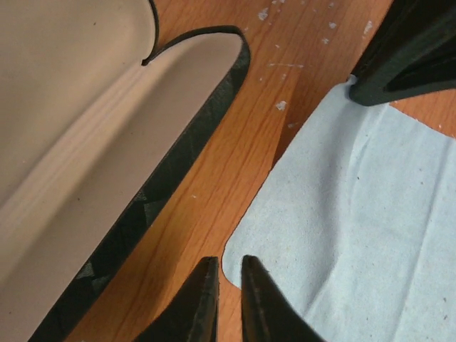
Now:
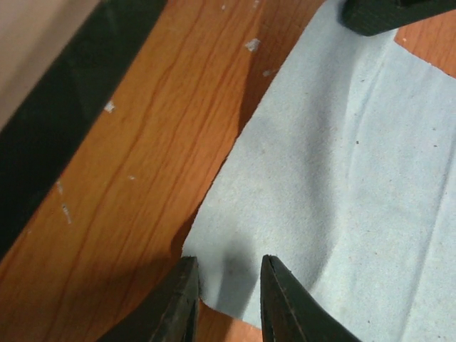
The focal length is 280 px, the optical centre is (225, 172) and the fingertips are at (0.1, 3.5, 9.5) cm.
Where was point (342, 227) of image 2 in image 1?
[346, 241]
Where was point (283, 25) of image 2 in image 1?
[303, 91]
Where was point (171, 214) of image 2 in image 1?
[220, 223]
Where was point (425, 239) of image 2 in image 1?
[414, 256]
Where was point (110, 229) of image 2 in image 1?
[178, 232]
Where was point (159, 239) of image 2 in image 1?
[211, 241]
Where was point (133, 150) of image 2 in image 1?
[196, 177]
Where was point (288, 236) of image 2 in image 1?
[305, 245]
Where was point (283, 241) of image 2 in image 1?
[301, 249]
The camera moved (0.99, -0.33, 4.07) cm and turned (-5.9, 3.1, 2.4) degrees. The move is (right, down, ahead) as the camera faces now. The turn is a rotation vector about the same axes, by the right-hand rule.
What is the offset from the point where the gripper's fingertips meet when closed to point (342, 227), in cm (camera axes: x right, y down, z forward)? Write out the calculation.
In image 1: (346, 241)
Lens distortion: small
With the camera's turn undone = (346, 241) rotated by (5.9, -3.1, -2.4) degrees = (328, 205)
Disparity in y = 205 - 227 = -22 px
Pixels from centre = 205 - 172 = 33 px
Depth = (focal length · move down - pixels from centre · move ahead) / disparity = (280 · (-0.33) - 33 · 4.07) / (-22) = (-92.4 - 134.31) / (-22) = -226.71 / (-22) = 10.3 cm
Right of the camera = (x - centre x) · depth / focal length = (342 - 225) · 10.3 / 280 = 4.3 cm
Down from the camera = (y - centre y) · depth / focal length = (227 - 172) · 10.3 / 280 = 2.0 cm
Offset = (right, down, depth) - fingertips = (4.3, 2.0, 10.3) - (0.1, 3.5, 9.5) = (4.2, -1.5, 0.8) cm
Between the fingers? maybe
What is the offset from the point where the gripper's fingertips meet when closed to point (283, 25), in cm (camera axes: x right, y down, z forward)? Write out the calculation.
In image 1: (303, 91)
Lens distortion: small
With the camera's turn undone = (303, 91) rotated by (5.9, -3.1, -2.4) degrees = (285, 57)
Disparity in y = 57 - 25 = 32 px
Pixels from centre = 57 - 172 = -115 px
Depth = (focal length · move down - pixels from centre · move ahead) / disparity = (280 · (-0.33) - (-115) · 4.07) / 32 = (-92.4 - (-468.05)) / 32 = 375.65 / 32 = 11.7 cm
Right of the camera = (x - centre x) · depth / focal length = (283 - 225) · 11.7 / 280 = 2.4 cm
Down from the camera = (y - centre y) · depth / focal length = (25 - 172) · 11.7 / 280 = -6.1 cm
Offset = (right, down, depth) - fingertips = (2.4, -6.1, 11.7) - (0.1, 3.5, 9.5) = (2.3, -9.6, 2.2) cm
Between the fingers? no
